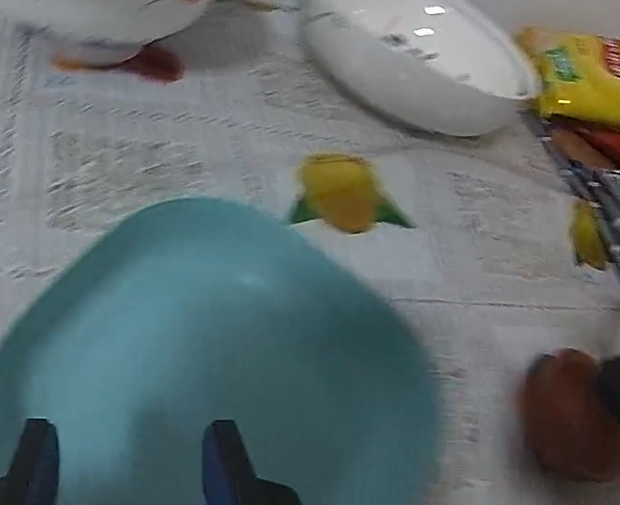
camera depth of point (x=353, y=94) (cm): 40.4
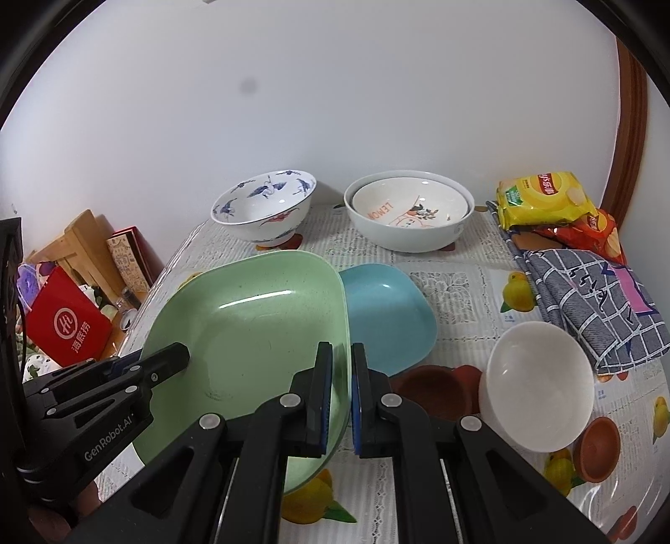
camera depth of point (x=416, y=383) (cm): 21.2
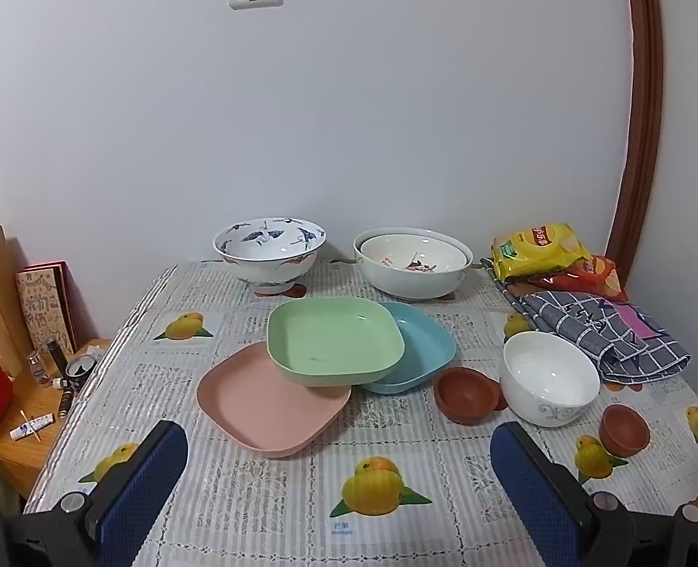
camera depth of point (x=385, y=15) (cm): 50.0
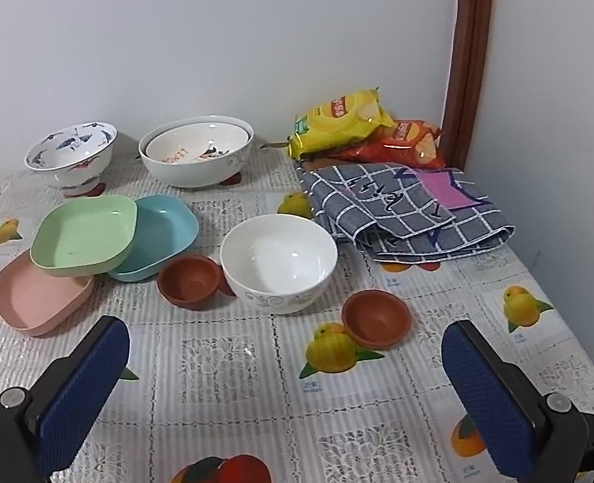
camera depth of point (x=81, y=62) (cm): 54.5
